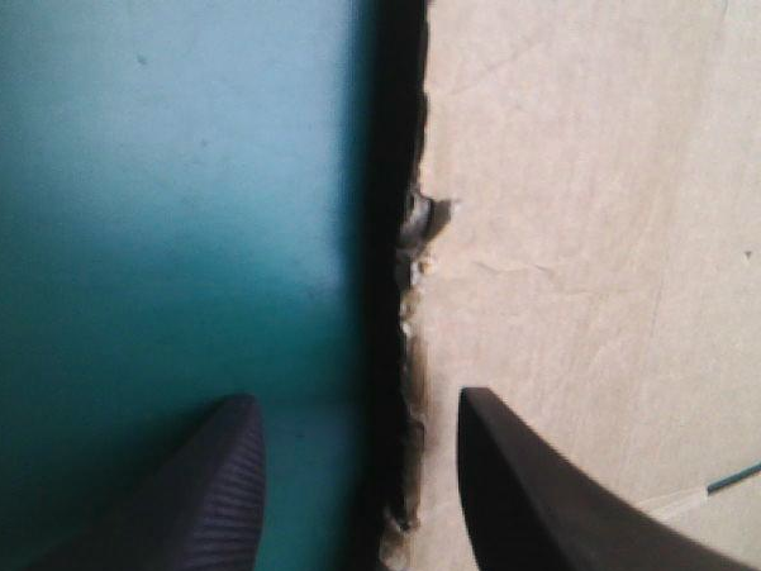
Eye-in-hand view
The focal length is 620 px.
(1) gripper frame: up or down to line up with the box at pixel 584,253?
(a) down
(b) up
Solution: (b) up
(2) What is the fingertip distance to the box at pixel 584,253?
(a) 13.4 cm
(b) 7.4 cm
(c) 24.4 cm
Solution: (b) 7.4 cm
